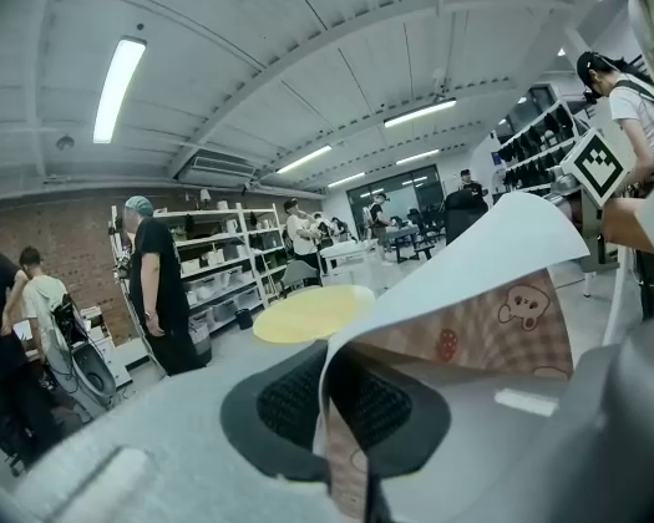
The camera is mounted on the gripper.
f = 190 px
[INFO] real distance pixel column 236, row 183 to pixel column 232, row 293 (m): 2.27
[INFO] distance camera to pixel column 450, row 98 (m): 1.86
[INFO] pixel column 241, row 243 depth estimate (m): 3.39
[INFO] pixel column 257, row 296 camera range (m): 3.20
[INFO] pixel column 348, row 94 vs pixel column 232, row 293 closest: pixel column 348, row 94
